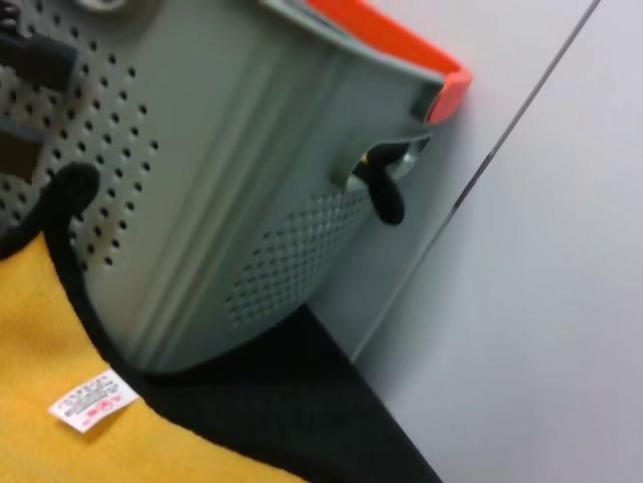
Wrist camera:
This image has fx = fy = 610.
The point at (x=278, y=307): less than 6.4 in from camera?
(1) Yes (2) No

2

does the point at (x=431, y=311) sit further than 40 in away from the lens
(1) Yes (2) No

2

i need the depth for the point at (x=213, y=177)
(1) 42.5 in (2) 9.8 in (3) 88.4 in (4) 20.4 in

2

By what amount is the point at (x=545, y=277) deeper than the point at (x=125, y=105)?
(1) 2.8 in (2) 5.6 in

2

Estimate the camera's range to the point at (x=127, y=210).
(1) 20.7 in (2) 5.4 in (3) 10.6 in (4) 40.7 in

3

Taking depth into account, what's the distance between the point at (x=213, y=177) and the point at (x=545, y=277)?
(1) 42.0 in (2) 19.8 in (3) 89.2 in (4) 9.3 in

4

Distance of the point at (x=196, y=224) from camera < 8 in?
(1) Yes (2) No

2

